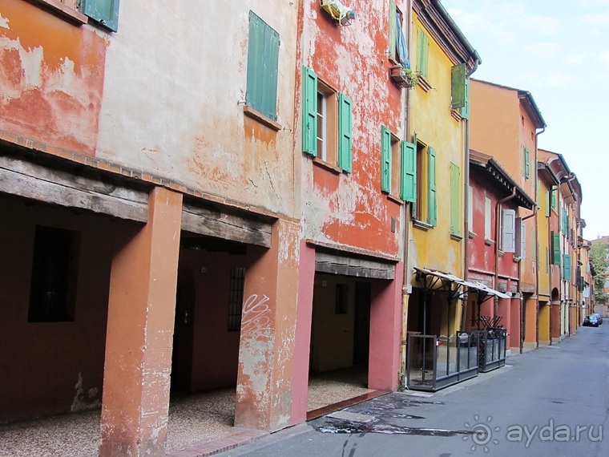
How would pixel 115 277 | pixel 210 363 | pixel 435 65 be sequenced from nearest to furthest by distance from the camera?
1. pixel 115 277
2. pixel 210 363
3. pixel 435 65

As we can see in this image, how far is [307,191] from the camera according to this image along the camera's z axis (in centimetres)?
950

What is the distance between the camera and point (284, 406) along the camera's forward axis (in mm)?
8750

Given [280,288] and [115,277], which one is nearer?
[115,277]

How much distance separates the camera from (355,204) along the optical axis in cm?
1113

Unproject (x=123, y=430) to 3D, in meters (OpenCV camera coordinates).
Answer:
(-1.74, 1.94, 6.14)

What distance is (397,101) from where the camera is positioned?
1330 cm

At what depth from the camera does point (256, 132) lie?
26.9 ft

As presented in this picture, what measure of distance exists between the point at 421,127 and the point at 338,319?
5.33 m

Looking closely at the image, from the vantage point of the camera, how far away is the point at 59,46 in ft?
17.4

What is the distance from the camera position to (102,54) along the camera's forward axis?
570 centimetres

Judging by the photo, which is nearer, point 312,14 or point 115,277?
point 115,277

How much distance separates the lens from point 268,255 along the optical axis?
8633mm

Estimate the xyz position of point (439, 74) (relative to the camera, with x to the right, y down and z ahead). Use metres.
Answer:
(3.51, -3.99, 16.61)

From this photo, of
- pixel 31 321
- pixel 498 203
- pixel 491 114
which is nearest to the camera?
pixel 31 321

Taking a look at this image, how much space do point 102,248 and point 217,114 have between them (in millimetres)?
3102

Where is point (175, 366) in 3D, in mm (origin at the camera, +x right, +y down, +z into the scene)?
(-2296, 2452, 11328)

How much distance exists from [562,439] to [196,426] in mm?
5069

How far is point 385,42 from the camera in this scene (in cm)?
1278

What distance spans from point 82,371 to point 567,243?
41.4 metres

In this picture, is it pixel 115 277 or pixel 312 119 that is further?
pixel 312 119

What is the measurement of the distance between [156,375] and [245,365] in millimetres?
2376

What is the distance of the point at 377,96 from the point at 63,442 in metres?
8.24
